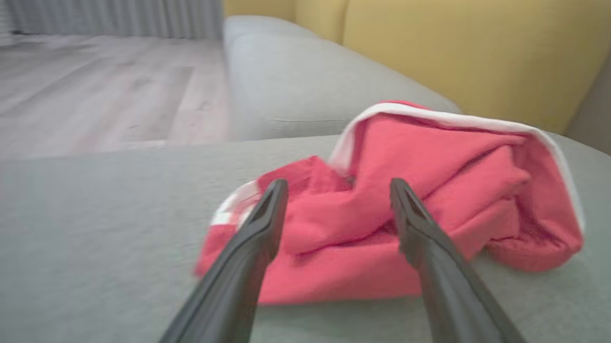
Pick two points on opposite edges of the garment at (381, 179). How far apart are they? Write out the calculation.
Physical span ≈ 12.9 cm
Edges: (373, 106), (395, 297)
Apparent span = √((395 − 373)² + (297 − 106)²) = 192 px
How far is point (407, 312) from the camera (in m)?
0.150
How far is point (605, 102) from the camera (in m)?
0.660
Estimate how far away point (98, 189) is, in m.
0.211
